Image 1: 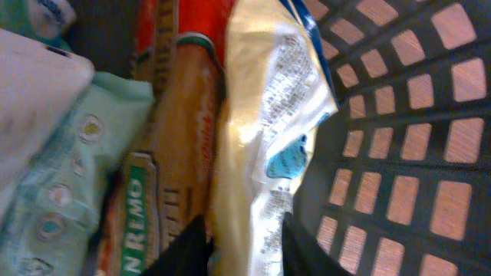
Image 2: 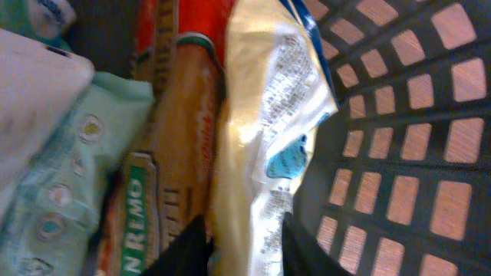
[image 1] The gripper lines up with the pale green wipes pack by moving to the left.
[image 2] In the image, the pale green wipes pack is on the left.
